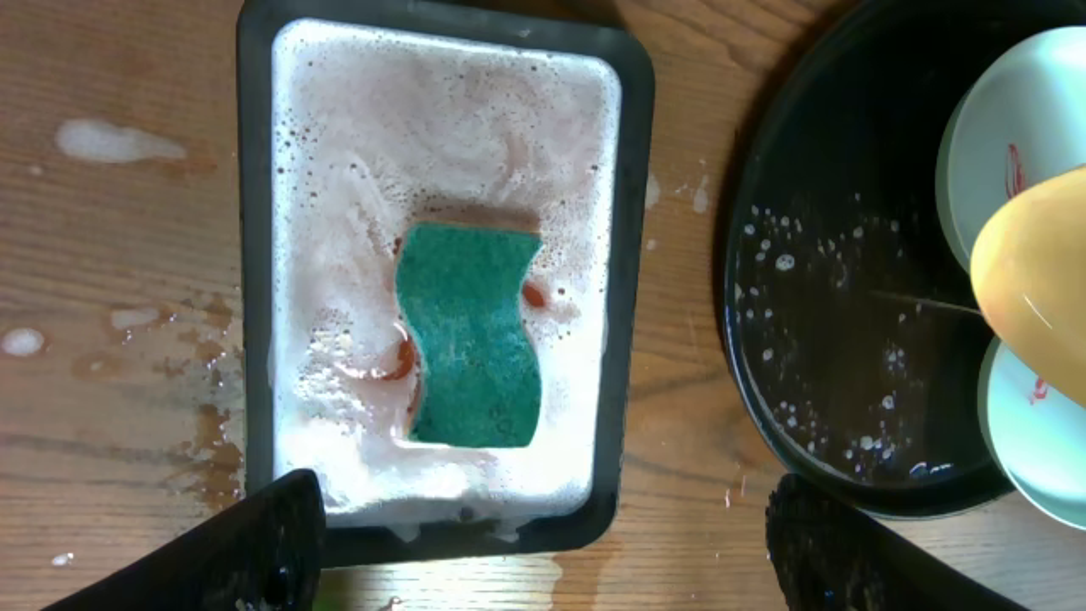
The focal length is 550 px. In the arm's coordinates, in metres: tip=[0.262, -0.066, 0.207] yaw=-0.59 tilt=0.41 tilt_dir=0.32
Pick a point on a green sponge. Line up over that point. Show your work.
Green sponge: at (472, 341)
Going straight down, the gripper lands at: (449, 323)
Gap right in the picture ~ 0.011 m
Gap up in the picture ~ -0.011 m
Picture right, in the arm's axes = (cos(yaw), sin(yaw)) = (cos(-0.59), sin(-0.59)) = (0.831, -0.556)
Picture up, in the arm's axes = (-sin(yaw), cos(yaw)) = (0.556, 0.831)
Move = gap right * picture right + gap up * picture up = 0.011 * (0.831, -0.556) + (-0.011) * (0.556, 0.831) = (0.003, -0.015) m
Target = tip + move = (0.262, -0.066) + (0.003, -0.015) = (0.265, -0.081) m
Length of the move = sqrt(0.003**2 + (-0.015)**2) = 0.015 m
Lined up before the move (within 0.02 m)? 0.015 < 0.02, so yes
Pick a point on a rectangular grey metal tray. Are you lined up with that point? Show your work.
Rectangular grey metal tray: at (257, 255)
Going straight down, the gripper lands at: (449, 323)
Gap right in the picture ~ -0.088 m
Gap up in the picture ~ 0.033 m
Picture right, in the arm's axes = (cos(yaw), sin(yaw)) = (cos(-0.59), sin(-0.59)) = (0.831, -0.556)
Picture up, in the arm's axes = (-sin(yaw), cos(yaw)) = (0.556, 0.831)
Move = gap right * picture right + gap up * picture up = -0.088 * (0.831, -0.556) + 0.033 * (0.556, 0.831) = (-0.055, 0.076) m
Target = tip + move = (0.262, -0.066) + (-0.055, 0.076) = (0.207, 0.010) m
Length of the move = sqrt((-0.055)**2 + 0.076**2) = 0.094 m
Lined up (within 0.02 m)? 0.094 >= 0.02, so no
